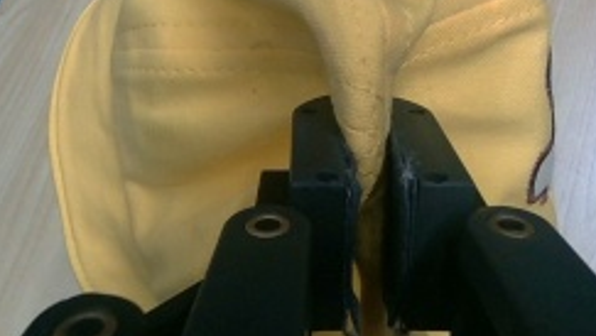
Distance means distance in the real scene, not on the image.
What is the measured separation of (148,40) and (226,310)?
0.102 metres

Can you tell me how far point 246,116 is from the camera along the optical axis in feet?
0.465

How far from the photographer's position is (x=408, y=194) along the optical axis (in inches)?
3.18

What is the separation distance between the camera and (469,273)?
7.1 cm

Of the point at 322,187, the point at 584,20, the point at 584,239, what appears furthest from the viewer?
the point at 584,20

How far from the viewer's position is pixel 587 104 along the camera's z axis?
0.336 metres

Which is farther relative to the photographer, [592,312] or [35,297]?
[35,297]

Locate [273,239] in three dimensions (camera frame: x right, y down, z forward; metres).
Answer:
(-0.003, 0.009, 0.072)

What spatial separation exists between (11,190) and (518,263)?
41.3 centimetres

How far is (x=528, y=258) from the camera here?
6.6 centimetres

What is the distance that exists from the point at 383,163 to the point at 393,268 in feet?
0.061

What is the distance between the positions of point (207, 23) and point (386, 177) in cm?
7.1

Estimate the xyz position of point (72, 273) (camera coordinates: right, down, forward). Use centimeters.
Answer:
(-15.6, 7.2, 37.7)

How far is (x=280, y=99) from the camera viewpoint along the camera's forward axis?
13.9 cm

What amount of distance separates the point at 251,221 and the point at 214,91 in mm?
73

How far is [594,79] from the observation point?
0.338m

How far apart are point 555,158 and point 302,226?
30.5cm

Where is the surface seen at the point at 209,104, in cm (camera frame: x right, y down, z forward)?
(-2.4, -1.7, 14.3)

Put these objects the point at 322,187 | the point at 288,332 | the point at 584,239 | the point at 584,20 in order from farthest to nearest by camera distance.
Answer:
the point at 584,20, the point at 584,239, the point at 322,187, the point at 288,332

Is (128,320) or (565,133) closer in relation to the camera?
(128,320)

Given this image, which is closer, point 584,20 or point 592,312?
point 592,312

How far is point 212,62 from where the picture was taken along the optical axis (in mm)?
140

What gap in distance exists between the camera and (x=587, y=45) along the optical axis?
0.344m
